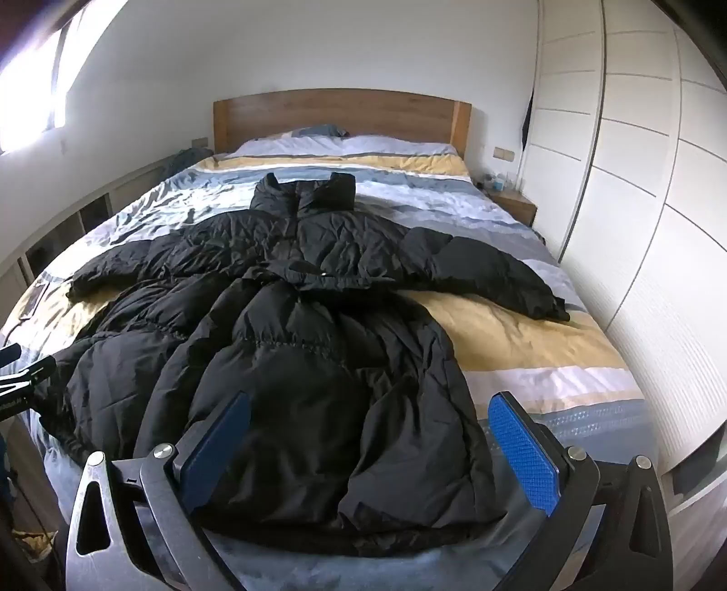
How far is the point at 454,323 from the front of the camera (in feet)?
1.430

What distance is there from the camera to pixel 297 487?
188 millimetres

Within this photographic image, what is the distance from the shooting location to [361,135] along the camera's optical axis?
5.305ft

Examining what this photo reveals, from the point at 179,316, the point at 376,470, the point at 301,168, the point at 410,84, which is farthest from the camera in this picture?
the point at 410,84

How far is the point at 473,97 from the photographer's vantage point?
1538 millimetres

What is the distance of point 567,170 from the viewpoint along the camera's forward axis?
125.8 centimetres

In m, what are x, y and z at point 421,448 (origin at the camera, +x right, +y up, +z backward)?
(0.044, -0.118, -0.213)

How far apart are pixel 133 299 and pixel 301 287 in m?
0.298

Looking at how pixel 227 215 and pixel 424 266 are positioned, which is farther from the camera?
pixel 227 215

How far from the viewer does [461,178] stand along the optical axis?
1.412 metres

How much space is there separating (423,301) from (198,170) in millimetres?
1644

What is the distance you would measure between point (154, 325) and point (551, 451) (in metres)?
0.401

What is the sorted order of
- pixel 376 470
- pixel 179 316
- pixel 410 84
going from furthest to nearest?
pixel 410 84 > pixel 179 316 > pixel 376 470

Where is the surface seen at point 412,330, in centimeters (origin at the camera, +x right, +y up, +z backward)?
(5.5, -2.8, -35.6)

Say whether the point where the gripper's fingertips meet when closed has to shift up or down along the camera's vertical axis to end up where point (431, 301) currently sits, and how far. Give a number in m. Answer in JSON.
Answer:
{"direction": "up", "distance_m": 0.050}

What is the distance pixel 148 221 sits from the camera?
74.4 centimetres

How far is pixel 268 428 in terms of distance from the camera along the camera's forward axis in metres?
0.212

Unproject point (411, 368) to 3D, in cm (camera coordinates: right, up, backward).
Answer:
(5.1, -7.2, -32.9)

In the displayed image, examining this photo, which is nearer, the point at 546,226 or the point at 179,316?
the point at 179,316

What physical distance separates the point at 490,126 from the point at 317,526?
2391 millimetres

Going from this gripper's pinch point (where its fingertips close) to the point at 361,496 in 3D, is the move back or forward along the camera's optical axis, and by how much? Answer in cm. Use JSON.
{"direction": "forward", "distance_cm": 5.5}

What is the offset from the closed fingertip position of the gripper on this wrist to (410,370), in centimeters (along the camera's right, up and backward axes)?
(4.9, -3.8, -19.9)

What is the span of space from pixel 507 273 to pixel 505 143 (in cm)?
194.8

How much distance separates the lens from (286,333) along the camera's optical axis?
301mm

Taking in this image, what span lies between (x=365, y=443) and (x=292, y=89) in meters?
2.252

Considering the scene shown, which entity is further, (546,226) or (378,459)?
(546,226)

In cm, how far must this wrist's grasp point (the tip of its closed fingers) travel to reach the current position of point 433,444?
12.3
